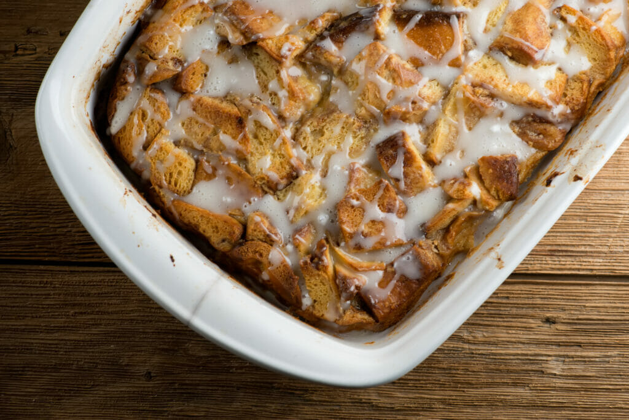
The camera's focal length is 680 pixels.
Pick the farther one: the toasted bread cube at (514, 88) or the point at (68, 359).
the point at (68, 359)
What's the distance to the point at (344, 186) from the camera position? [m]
0.327 m
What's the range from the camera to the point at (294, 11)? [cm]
33.3 cm
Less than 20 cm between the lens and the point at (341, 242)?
no
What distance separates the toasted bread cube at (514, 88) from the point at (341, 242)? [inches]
4.4 in
